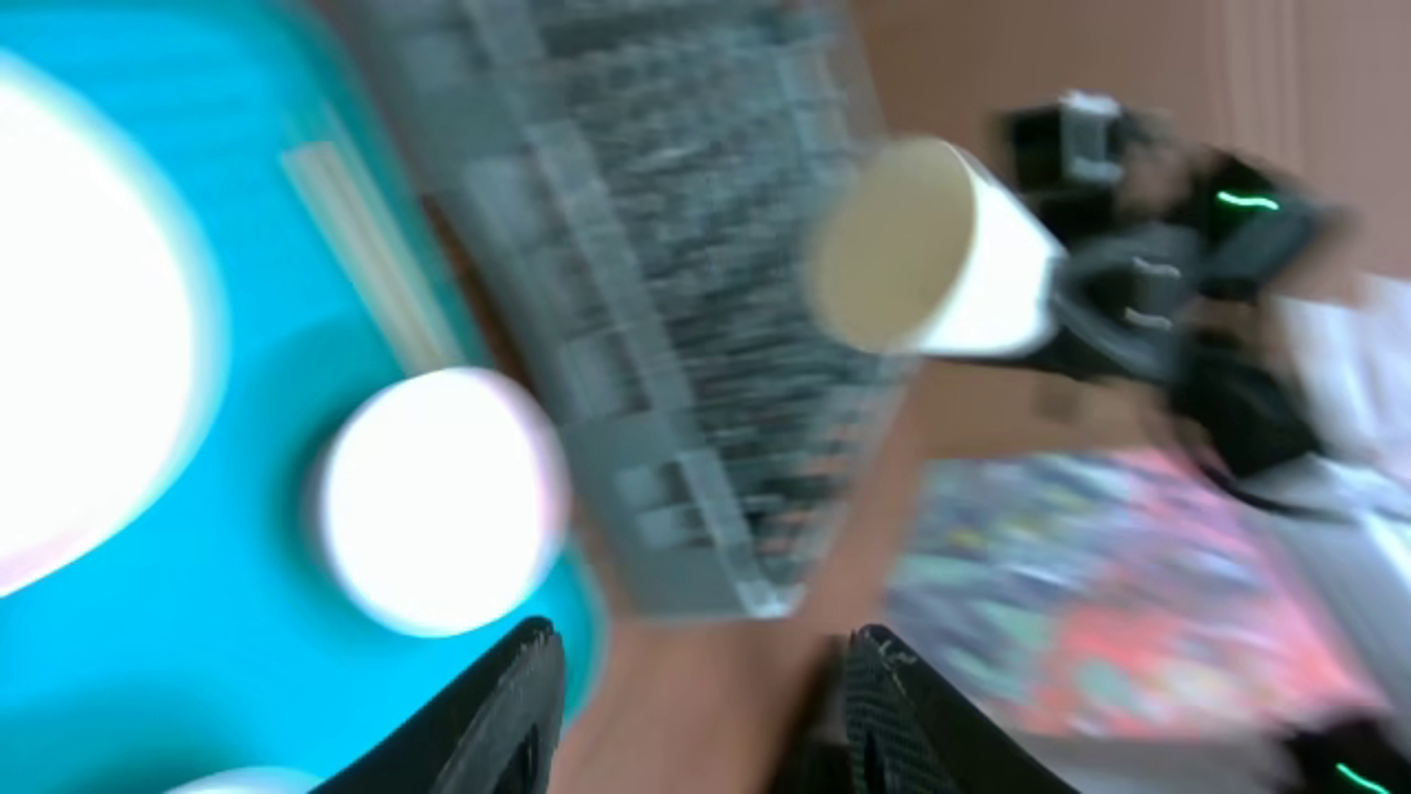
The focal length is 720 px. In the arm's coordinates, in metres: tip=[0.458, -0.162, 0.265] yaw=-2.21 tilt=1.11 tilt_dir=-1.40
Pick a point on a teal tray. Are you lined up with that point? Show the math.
Teal tray: at (199, 664)
Going straight down, the gripper lands at: (71, 599)
Error right in the picture ~ 0.044 m
Error up in the picture ~ -0.026 m
Picture right, in the arm's axes = (cos(yaw), sin(yaw)) = (cos(-2.21), sin(-2.21)) = (-0.597, -0.803)
Picture up, in the arm's axes = (-sin(yaw), cos(yaw)) = (0.803, -0.597)
Move = error right * picture right + error up * picture up = 0.044 * (-0.597, -0.803) + (-0.026) * (0.803, -0.597) = (-0.047, -0.020) m
New position = tip + move = (0.458, -0.162) + (-0.047, -0.020) = (0.411, -0.182) m
Length of the move = sqrt((-0.047)**2 + (-0.020)**2) = 0.051 m
Lined up (within 0.02 m)? 0.051 >= 0.02, so no
